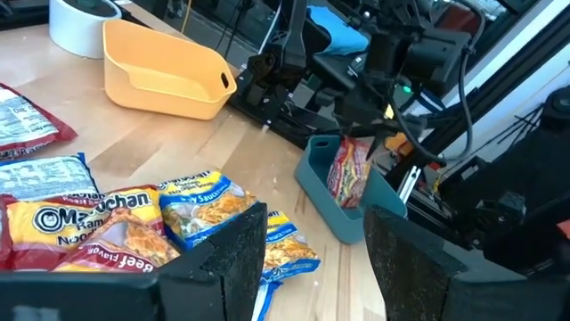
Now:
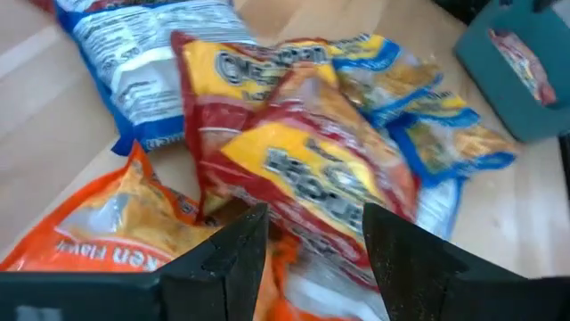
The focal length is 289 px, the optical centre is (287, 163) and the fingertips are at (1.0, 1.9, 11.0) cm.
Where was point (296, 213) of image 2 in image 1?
out of view
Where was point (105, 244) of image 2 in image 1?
out of view
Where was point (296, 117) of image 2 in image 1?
[90, 258]
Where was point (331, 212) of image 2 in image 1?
out of view
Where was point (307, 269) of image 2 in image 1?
out of view
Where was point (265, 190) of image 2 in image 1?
out of view
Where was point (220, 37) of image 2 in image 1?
[56, 189]
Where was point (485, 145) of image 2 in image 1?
[287, 256]
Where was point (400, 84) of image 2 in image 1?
[219, 213]
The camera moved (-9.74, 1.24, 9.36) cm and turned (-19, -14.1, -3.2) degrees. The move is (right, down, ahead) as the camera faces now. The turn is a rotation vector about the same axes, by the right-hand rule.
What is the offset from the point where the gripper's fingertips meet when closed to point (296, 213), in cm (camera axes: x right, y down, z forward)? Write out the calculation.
Same point in image 1: out of view, so can't triangulate
Depth ≈ 16.3 cm
Right of the camera = (x - centre x) × depth / focal length = (296 - 287) × 16.3 / 289 = 0.5 cm
Down from the camera = (y - centre y) × depth / focal length = (213 - 163) × 16.3 / 289 = 2.8 cm
From the fingertips = (right, down, depth) - fingertips = (0.5, 2.8, 16.3) - (1.0, 1.9, 11.0) = (-0.5, 0.9, 5.3) cm
Between the fingers? no
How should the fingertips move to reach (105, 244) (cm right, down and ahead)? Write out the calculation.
Same point in image 1: out of view, so can't triangulate
Depth ≈ 14.6 cm
Right of the camera = (x - centre x) × depth / focal length = (105 - 287) × 14.6 / 289 = -9.2 cm
Down from the camera = (y - centre y) × depth / focal length = (244 - 163) × 14.6 / 289 = 4.1 cm
From the fingertips = (right, down, depth) - fingertips = (-9.2, 4.1, 14.6) - (1.0, 1.9, 11.0) = (-10.2, 2.2, 3.6) cm
Between the fingers? no
